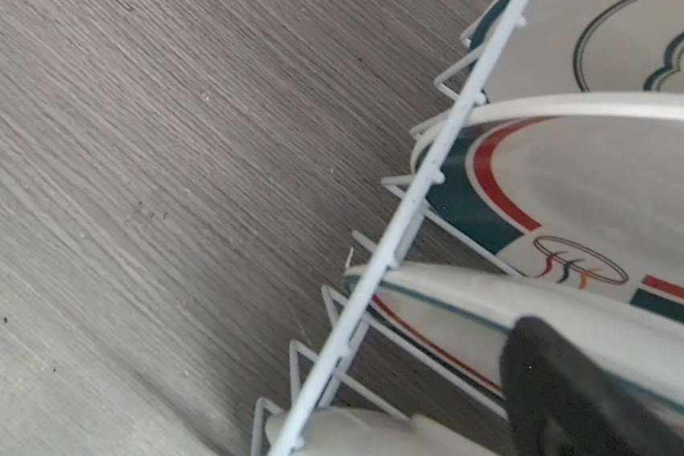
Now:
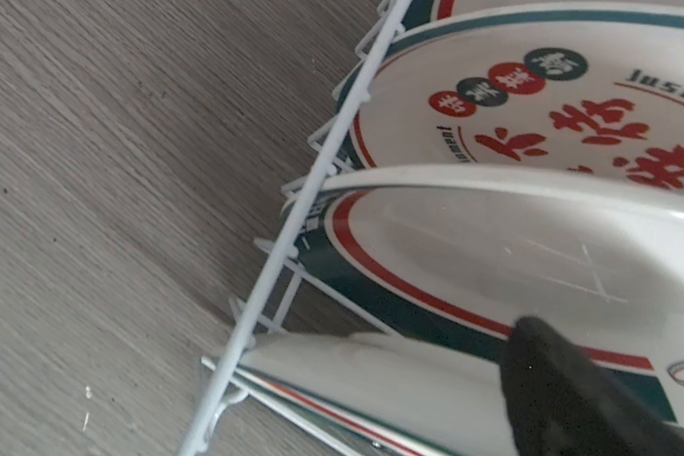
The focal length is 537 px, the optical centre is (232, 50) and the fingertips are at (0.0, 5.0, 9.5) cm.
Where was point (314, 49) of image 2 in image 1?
[332, 157]
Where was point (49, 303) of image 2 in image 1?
[49, 433]
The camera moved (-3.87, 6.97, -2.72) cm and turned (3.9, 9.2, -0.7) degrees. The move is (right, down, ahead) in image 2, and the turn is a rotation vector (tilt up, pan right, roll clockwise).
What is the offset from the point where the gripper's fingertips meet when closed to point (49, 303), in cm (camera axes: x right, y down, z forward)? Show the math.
Same point in image 1: (49, 433)
Lens distortion: small
With the camera's turn undone = (49, 433) rotated by (-3.9, -9.2, 0.7) degrees = (-73, 520)
Parallax in y = 520 − 303 = 217 px
Pixels from centre = 520 − 50 = 470 px
Depth = (focal length × move down − pixels from centre × move ahead) / parallax = (537 × 6.97 − 470 × (-2.72)) / 217 = (3742.89 − (-1278.4)) / 217 = 5021.29 / 217 = 23.1 cm
Right of the camera ≈ -7.9 cm
Down from the camera ≈ 10.2 cm
From the fingertips = (right, down, depth) − fingertips = (-7.9, 10.2, 23.1) − (0.0, 5.0, 9.5) = (-7.9, 5.2, 13.6) cm
If I closed now, would that point be between the fingertips? no
